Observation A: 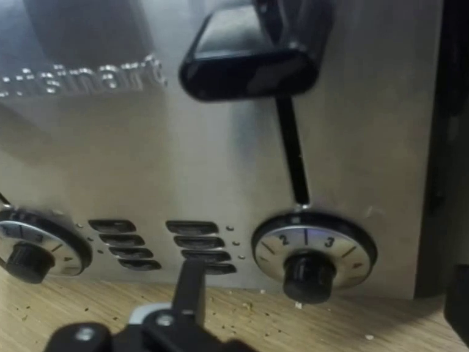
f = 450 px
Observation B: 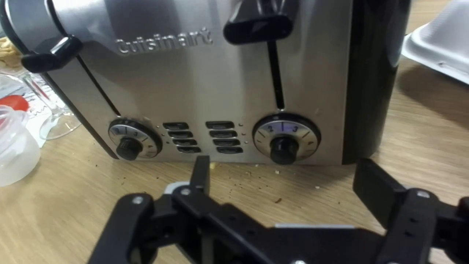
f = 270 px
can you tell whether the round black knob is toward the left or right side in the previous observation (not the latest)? right
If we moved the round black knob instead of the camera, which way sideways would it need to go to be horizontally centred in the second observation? right
